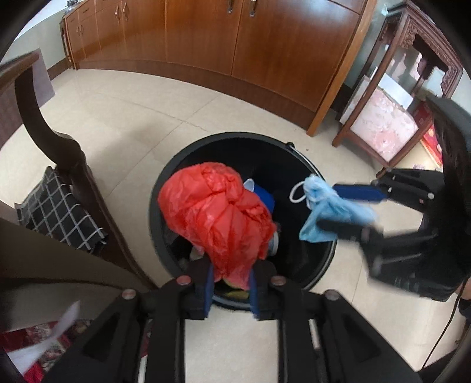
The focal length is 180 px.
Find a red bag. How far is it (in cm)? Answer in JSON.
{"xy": [217, 214], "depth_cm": 9.8}
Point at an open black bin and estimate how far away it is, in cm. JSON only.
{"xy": [279, 164], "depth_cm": 28.8}
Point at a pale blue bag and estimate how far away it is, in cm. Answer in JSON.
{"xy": [327, 212], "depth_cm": 14.5}
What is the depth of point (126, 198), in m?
0.45
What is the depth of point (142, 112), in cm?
62.6
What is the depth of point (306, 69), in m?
0.46
